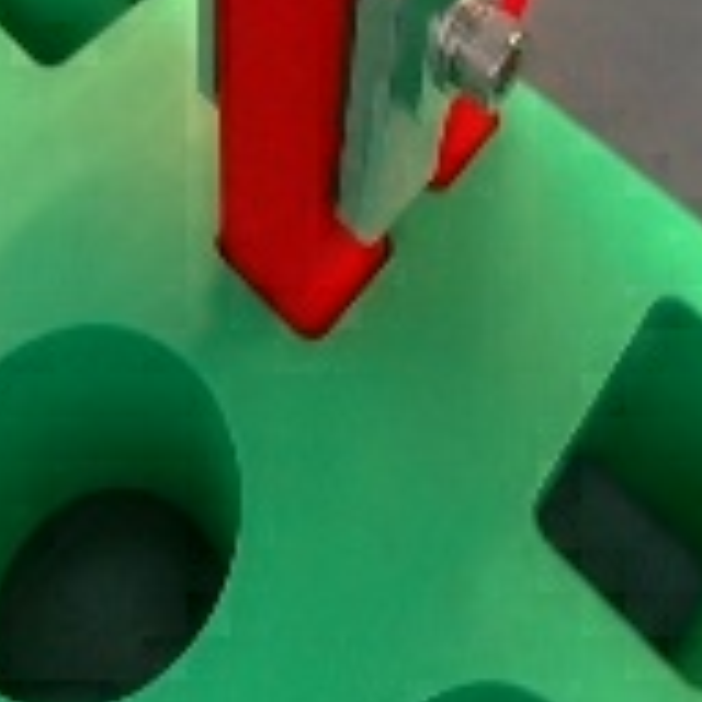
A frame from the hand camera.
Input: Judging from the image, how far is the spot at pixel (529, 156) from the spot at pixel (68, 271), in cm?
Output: 9.7 cm
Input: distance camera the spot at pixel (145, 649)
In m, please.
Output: 0.178 m
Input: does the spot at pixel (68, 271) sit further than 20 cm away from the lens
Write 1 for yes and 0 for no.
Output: 0
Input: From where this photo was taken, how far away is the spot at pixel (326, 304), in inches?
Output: 6.2 in
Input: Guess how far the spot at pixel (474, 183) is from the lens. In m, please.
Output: 0.181 m
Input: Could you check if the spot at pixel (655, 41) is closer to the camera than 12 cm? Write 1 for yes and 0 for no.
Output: 0
